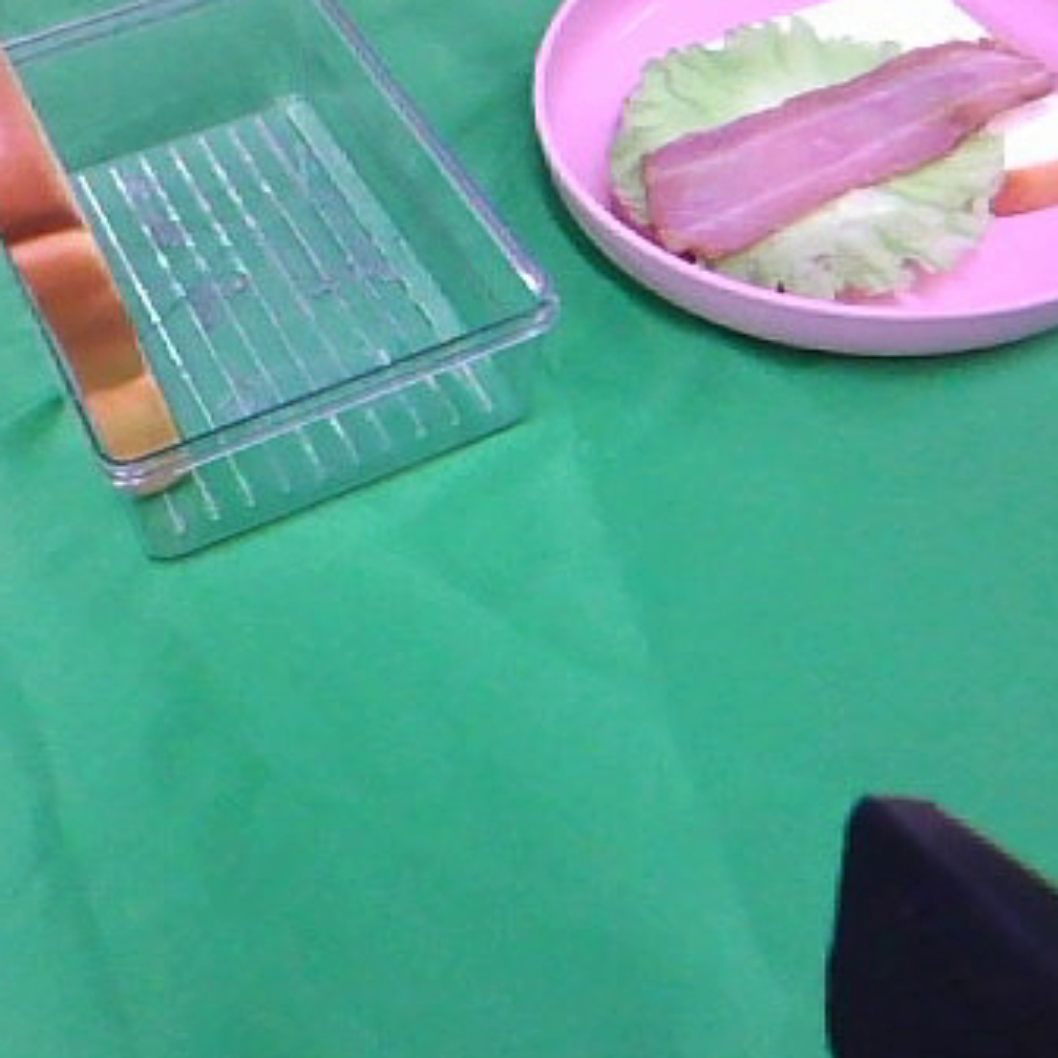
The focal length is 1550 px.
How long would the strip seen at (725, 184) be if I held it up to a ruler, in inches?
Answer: around 5.1 inches
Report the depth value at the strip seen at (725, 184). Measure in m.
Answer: Estimated at 0.465 metres.
